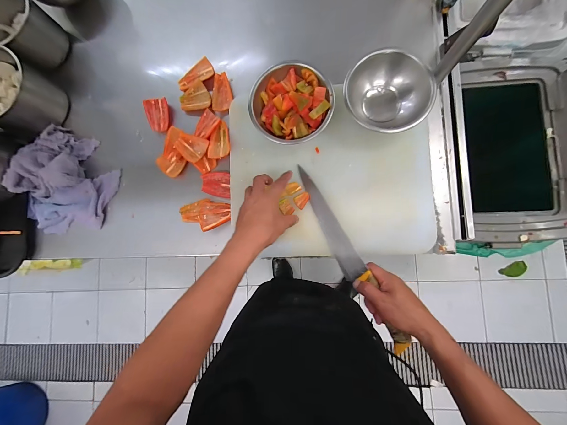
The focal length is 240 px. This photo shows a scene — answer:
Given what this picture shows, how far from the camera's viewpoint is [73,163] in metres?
0.536

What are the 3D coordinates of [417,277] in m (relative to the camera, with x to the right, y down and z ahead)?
(0.731, 0.354, 1.328)

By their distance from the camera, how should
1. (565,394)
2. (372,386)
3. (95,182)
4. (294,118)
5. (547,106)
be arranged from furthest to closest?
(565,394), (547,106), (95,182), (294,118), (372,386)

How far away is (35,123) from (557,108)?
4.125 feet

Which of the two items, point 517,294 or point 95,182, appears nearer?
point 95,182

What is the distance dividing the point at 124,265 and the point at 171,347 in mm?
1430

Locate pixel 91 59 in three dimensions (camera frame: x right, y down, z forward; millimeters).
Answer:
(-458, -365, 586)

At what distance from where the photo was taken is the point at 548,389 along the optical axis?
1.168 metres

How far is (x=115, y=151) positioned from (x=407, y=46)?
0.706 meters

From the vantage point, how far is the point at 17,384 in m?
1.494

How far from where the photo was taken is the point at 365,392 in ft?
1.086

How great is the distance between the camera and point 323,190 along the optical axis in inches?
19.42

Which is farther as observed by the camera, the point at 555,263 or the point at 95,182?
the point at 555,263

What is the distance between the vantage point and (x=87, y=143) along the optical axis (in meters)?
0.573

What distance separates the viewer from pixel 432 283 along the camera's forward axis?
125.7 centimetres

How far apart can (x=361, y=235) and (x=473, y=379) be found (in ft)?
0.812

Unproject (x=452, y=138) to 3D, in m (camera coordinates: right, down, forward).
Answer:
(0.342, -0.150, 0.495)

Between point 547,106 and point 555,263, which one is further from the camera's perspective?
point 555,263

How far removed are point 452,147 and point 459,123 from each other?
5.4cm

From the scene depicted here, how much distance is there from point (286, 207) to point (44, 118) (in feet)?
1.910

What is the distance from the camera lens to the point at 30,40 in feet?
1.705

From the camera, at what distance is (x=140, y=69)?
585mm

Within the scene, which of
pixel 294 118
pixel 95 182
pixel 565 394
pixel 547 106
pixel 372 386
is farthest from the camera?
pixel 565 394
